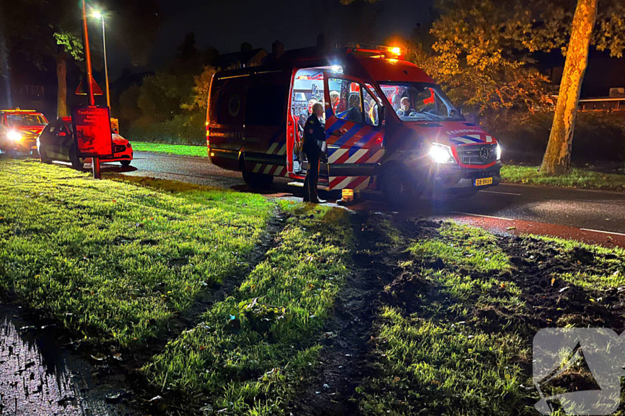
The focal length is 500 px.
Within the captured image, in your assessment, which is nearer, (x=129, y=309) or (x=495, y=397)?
(x=495, y=397)

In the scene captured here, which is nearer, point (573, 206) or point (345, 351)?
point (345, 351)

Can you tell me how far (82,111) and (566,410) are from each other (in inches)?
513

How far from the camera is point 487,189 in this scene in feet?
40.4

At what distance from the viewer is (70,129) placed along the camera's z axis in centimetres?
1676

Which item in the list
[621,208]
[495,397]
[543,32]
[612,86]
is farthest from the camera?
[612,86]

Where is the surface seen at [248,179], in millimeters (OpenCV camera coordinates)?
(-1553, -694, 12313)

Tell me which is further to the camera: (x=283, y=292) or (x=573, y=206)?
(x=573, y=206)

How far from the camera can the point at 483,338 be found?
393 cm

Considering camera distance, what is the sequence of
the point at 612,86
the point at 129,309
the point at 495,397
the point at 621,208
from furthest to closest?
the point at 612,86, the point at 621,208, the point at 129,309, the point at 495,397

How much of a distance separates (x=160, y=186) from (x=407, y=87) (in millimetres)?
6189

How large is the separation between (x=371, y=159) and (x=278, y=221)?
2.39m

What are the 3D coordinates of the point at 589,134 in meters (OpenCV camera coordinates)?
(10.63, -2.83, 18.84)

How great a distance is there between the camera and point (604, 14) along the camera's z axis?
15.4m

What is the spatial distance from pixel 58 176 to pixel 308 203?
25.5 feet

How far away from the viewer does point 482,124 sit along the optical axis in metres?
22.3

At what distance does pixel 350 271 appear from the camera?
5689 millimetres

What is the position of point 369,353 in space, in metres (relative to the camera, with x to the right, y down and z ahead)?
(0.44, 1.11, 3.80)

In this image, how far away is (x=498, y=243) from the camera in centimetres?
663

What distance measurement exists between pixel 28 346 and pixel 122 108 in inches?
2000

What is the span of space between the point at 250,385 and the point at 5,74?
1808 inches

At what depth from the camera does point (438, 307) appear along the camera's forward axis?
4.57m

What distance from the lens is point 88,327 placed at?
4341 millimetres
